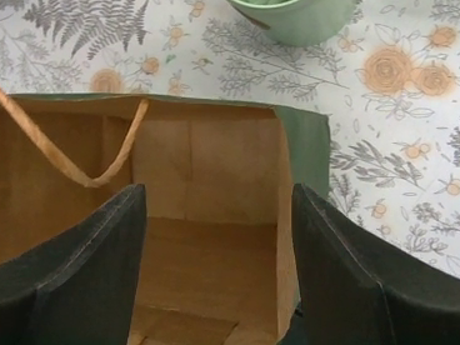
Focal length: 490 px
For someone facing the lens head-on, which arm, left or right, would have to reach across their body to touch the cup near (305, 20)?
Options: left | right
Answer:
right
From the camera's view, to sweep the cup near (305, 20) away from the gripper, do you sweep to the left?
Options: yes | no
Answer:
no
